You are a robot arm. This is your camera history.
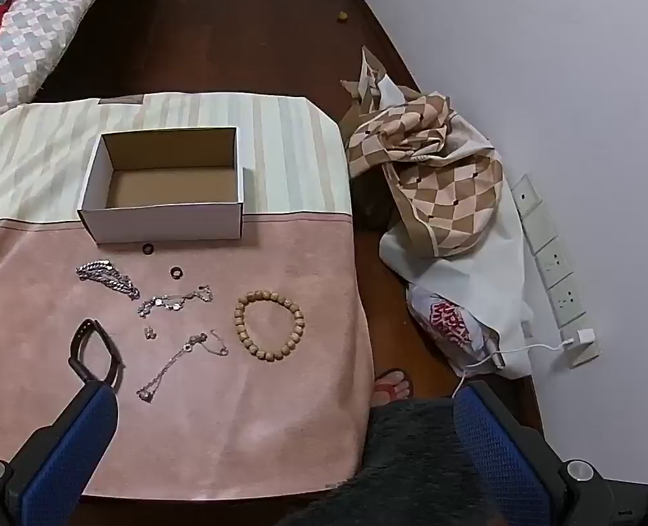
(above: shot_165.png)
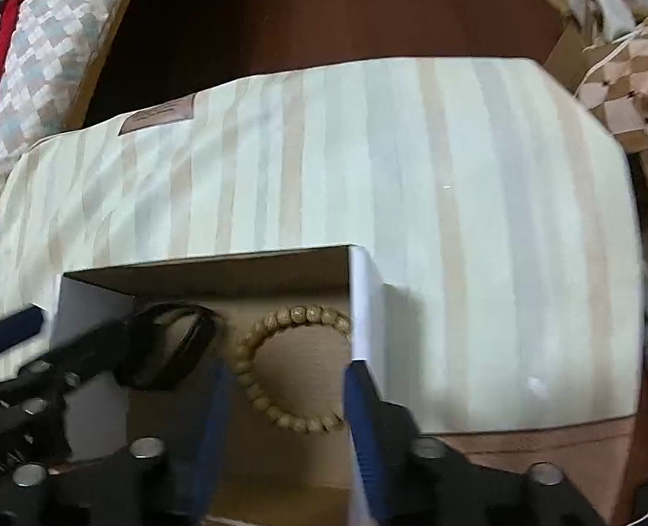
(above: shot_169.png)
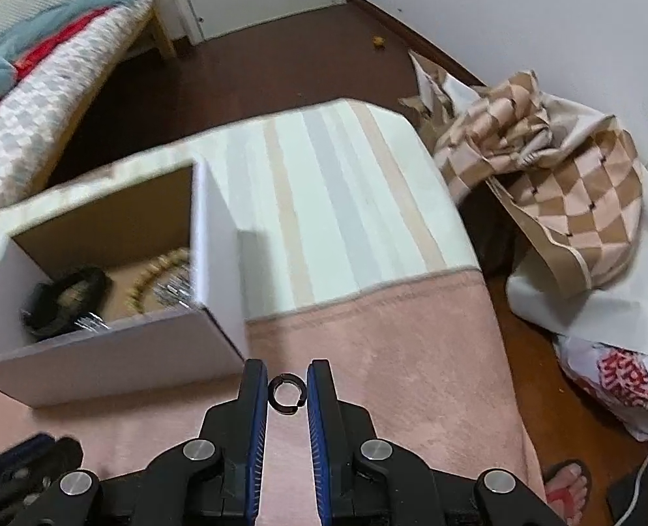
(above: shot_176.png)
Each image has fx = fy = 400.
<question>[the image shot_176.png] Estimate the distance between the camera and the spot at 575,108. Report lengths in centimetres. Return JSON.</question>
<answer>{"result_cm": 58.9}</answer>
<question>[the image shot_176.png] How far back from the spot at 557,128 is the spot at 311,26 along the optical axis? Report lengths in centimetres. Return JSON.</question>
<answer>{"result_cm": 122.8}</answer>
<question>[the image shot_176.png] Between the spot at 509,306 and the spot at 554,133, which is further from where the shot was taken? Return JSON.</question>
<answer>{"result": "spot at 509,306"}</answer>
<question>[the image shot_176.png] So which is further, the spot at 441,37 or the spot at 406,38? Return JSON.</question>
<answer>{"result": "spot at 406,38"}</answer>
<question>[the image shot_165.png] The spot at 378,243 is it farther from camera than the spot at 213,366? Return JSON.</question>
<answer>{"result": true}</answer>
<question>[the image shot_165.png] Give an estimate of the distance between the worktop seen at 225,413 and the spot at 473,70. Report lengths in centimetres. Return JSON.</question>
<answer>{"result_cm": 106.6}</answer>
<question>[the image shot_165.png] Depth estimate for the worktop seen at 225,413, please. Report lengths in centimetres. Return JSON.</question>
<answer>{"result_cm": 36.5}</answer>
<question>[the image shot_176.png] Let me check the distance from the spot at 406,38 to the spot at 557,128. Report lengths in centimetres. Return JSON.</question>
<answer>{"result_cm": 114.2}</answer>
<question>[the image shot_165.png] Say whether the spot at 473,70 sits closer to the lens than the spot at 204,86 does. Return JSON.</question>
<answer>{"result": true}</answer>
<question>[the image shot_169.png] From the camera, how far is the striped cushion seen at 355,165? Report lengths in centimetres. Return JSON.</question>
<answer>{"result_cm": 24.2}</answer>
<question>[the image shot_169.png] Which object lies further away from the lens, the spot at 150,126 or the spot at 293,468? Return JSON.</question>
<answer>{"result": "spot at 150,126"}</answer>
